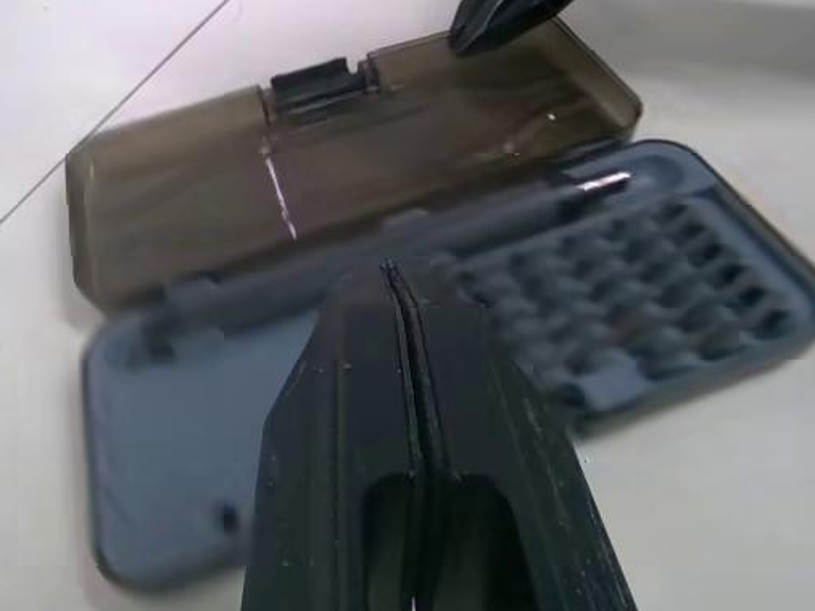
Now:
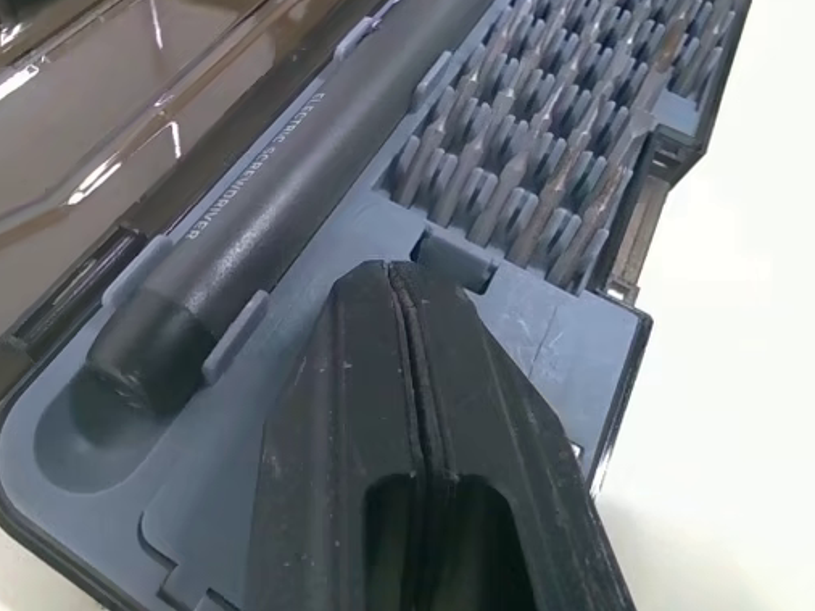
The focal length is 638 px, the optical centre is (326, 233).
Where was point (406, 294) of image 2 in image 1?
on the gripper
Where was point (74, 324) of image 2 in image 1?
on the gripper
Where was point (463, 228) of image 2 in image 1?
out of view
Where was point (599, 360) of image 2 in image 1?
out of view
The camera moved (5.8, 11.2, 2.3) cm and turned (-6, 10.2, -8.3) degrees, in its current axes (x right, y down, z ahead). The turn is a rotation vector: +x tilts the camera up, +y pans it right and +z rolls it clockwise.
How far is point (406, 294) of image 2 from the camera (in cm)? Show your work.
In image 1: it moves with the camera, so can't triangulate
Depth by eye ~ 8.0 cm
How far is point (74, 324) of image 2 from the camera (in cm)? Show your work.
In image 1: it moves with the camera, so can't triangulate
Depth by eye ~ 10.7 cm
